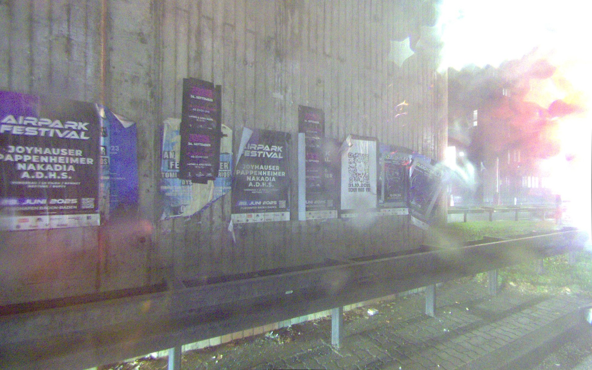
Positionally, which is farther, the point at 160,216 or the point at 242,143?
the point at 242,143

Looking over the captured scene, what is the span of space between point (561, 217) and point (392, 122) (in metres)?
13.9

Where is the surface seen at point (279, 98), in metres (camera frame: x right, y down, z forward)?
(-0.18, -0.83, 2.96)

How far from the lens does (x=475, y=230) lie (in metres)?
9.33

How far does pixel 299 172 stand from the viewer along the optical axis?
9.96ft

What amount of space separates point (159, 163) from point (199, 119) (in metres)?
0.47

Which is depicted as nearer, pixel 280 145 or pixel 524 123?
pixel 280 145

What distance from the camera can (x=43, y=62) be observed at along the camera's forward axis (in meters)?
2.01

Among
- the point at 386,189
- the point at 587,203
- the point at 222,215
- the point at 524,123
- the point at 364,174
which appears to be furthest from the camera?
the point at 524,123

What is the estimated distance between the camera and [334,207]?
3.30 m

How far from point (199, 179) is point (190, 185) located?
89 mm

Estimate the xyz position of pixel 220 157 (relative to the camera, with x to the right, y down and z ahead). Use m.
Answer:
(-0.69, -0.25, 2.67)

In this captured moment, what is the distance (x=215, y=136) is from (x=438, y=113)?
3.32 m

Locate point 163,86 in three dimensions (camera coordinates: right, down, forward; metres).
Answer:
(-1.05, -0.76, 2.38)

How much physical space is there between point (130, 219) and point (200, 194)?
1.79ft

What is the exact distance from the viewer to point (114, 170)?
2286 mm

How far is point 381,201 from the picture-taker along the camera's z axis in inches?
147

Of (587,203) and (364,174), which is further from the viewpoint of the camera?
(587,203)

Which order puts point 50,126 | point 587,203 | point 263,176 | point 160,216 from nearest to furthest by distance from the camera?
point 50,126 < point 160,216 < point 263,176 < point 587,203

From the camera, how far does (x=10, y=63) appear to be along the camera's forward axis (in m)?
1.91

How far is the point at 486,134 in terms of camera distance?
43288 mm

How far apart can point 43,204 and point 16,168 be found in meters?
0.26

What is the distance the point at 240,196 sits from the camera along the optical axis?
2727 mm
